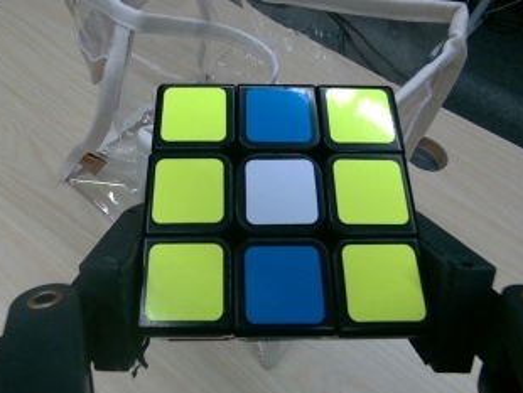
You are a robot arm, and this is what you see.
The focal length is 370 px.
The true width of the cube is 0.06 m.
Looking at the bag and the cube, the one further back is the bag.
